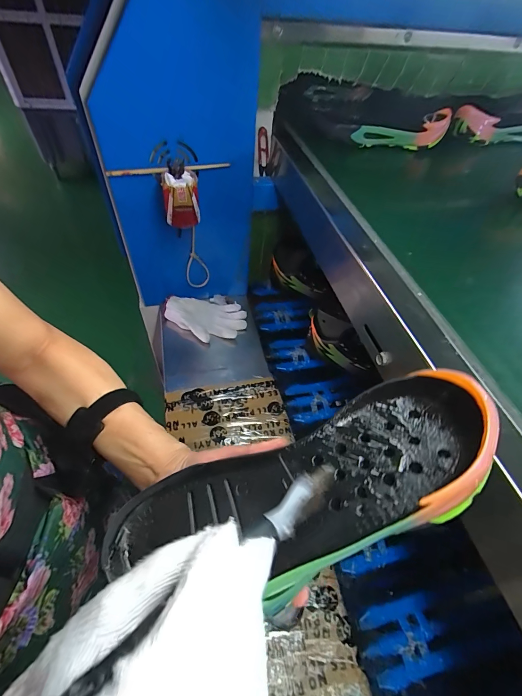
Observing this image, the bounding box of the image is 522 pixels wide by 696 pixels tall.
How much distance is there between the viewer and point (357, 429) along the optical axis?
24.1 cm

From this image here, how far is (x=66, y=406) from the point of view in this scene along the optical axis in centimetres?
33.7

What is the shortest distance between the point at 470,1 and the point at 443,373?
0.755 metres

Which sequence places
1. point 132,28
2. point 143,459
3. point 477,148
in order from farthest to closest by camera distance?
1. point 477,148
2. point 132,28
3. point 143,459

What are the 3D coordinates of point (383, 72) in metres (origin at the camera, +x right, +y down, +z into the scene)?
(0.233, -0.525, 0.618)

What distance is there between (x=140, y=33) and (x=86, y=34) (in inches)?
4.32

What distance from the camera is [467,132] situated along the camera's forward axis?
0.686m

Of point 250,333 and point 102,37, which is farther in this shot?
point 250,333

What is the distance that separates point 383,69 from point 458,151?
0.232 meters

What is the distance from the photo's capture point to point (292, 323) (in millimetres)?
902

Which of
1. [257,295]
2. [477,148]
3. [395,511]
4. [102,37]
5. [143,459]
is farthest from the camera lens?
[257,295]

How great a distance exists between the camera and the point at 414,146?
65.2cm

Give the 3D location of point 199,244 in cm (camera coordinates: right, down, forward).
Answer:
(-15.9, -27.1, 84.4)

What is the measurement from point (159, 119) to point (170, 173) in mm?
263

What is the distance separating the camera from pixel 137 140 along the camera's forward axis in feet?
2.655

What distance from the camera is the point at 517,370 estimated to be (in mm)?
312

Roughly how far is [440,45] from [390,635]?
1.005 m

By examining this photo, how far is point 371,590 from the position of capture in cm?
67.7

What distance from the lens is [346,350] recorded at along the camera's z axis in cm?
72.5

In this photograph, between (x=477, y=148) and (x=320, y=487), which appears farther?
(x=477, y=148)

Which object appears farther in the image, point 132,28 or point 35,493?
point 132,28

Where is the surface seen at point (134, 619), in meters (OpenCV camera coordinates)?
(-0.060, 0.128, 0.152)

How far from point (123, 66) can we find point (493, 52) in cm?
74.2
